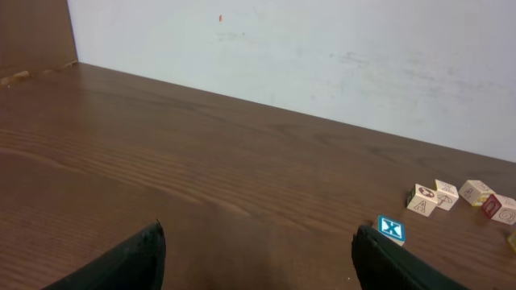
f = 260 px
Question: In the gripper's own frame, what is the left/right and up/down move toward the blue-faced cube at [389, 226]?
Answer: 0.152 m to the right, then 0.147 m down

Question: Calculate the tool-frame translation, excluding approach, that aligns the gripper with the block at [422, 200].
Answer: 0.231 m to the right, then 0.160 m down

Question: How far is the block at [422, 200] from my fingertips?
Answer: 0.361 m

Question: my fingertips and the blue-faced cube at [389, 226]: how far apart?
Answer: 0.265 m

